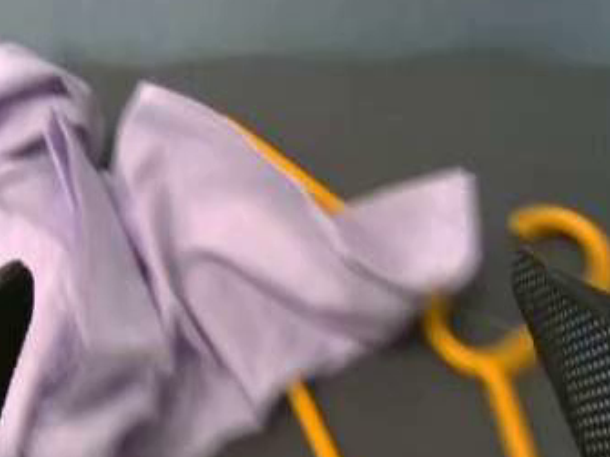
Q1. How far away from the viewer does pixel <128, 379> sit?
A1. In this image, the depth of pixel <128, 379> is roughly 315 mm.

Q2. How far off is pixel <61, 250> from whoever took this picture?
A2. From the look of it, pixel <61, 250> is 308 mm from the camera.

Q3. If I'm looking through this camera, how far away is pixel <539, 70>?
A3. Along the camera's viewing axis, pixel <539, 70> is 517 mm out.

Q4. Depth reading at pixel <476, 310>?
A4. Pixel <476, 310> sits 378 mm from the camera.

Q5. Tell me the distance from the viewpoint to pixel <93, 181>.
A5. The camera depth at pixel <93, 181> is 343 mm.

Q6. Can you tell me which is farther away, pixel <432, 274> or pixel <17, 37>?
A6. Of pixel <432, 274> and pixel <17, 37>, the one farther from the camera is pixel <17, 37>.

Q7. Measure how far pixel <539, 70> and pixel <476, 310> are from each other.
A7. Measured point to point, pixel <539, 70> and pixel <476, 310> are 210 mm apart.

